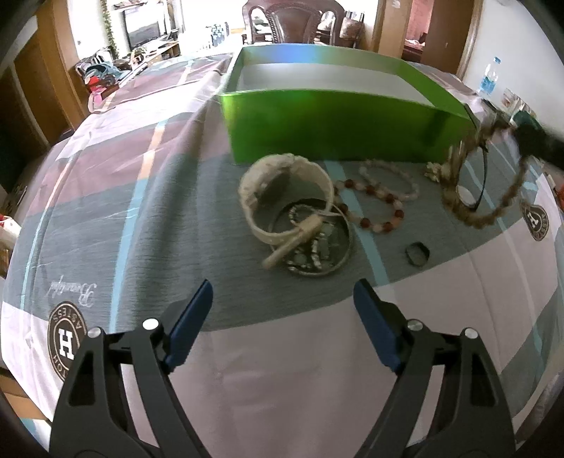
depth at point [432, 206] (cm)	17.1
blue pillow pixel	No blue pillow in view
